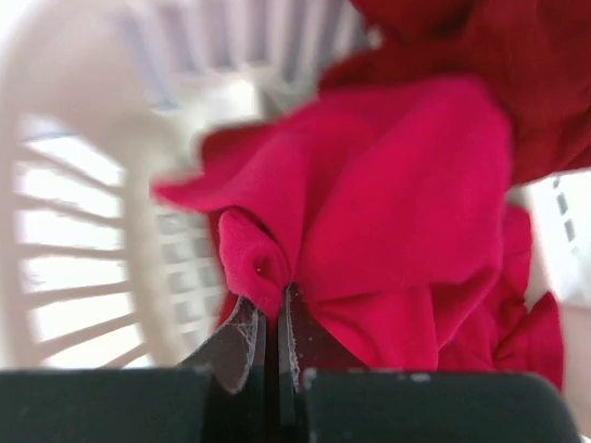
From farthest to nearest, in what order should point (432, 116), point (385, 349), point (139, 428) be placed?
1. point (432, 116)
2. point (385, 349)
3. point (139, 428)

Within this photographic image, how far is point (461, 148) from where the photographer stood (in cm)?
19.7

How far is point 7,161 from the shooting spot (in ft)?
0.561

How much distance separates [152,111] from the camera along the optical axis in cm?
27.5

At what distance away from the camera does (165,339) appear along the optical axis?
0.294 meters

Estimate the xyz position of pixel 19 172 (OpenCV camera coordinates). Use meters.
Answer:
(-0.120, -0.021, 0.179)

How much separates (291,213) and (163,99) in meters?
0.170

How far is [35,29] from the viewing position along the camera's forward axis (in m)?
0.168

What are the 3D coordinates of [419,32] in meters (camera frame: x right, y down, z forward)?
(0.066, -0.101, 0.230)

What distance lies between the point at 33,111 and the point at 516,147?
250 mm

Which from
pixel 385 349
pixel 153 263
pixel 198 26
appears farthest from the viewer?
pixel 153 263

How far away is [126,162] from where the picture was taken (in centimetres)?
28.5

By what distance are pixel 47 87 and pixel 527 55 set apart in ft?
0.770

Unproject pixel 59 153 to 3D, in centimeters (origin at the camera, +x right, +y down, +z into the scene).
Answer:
(-11.8, -3.4, 20.8)

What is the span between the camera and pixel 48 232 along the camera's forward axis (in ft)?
0.650

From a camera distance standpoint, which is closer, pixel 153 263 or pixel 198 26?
pixel 198 26

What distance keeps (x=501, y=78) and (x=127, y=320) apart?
26.4 centimetres

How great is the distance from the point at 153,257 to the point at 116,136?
92 millimetres

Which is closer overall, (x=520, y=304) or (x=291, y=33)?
(x=291, y=33)

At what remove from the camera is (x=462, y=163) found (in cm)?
19.2

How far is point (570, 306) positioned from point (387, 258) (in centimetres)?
22.2

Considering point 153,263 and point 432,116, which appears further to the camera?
point 153,263

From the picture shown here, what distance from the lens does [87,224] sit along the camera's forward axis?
241 millimetres
